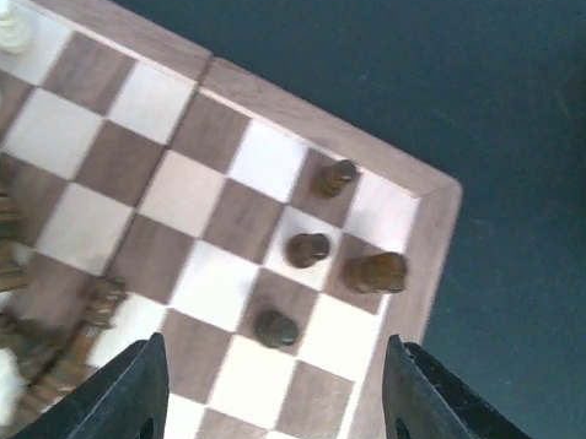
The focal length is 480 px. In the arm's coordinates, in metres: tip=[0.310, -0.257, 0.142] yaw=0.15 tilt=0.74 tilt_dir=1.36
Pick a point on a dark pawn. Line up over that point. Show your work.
Dark pawn: at (306, 249)
Spot straight below the gripper: (198, 341)
Error right in the image ≈ 0.038 m
Error up in the image ≈ 0.037 m
Image right, in the arm's axes = (cos(yaw), sin(yaw)) = (cos(0.15), sin(0.15)) = (0.989, 0.149)
Image up, in the arm's axes = (-sin(yaw), cos(yaw)) = (-0.149, 0.989)
Move = error right × image right + error up × image up = 0.038 × (0.989, 0.149) + 0.037 × (-0.149, 0.989) = (0.032, 0.042) m
New position = tip + move = (0.310, -0.257) + (0.032, 0.042) = (0.342, -0.215) m
Distance to move = √(0.032² + 0.042²) = 0.053 m
Lined up already (within 0.02 m)? 0.053 ≥ 0.02, so no
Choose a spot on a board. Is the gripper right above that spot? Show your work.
Board: at (159, 166)
Spot straight below the gripper: (198, 341)
Error right in the image ≈ -0.020 m
Error up in the image ≈ 0.073 m
Image right, in the arm's axes = (cos(yaw), sin(yaw)) = (cos(0.15), sin(0.15)) = (0.989, 0.149)
Image up, in the arm's axes = (-sin(yaw), cos(yaw)) = (-0.149, 0.989)
Move = error right × image right + error up × image up = -0.020 × (0.989, 0.149) + 0.073 × (-0.149, 0.989) = (-0.031, 0.069) m
New position = tip + move = (0.310, -0.257) + (-0.031, 0.069) = (0.279, -0.188) m
Distance to move = √((-0.031)² + 0.069²) = 0.076 m
Lined up (within 0.02 m)? 0.076 ≥ 0.02, so no
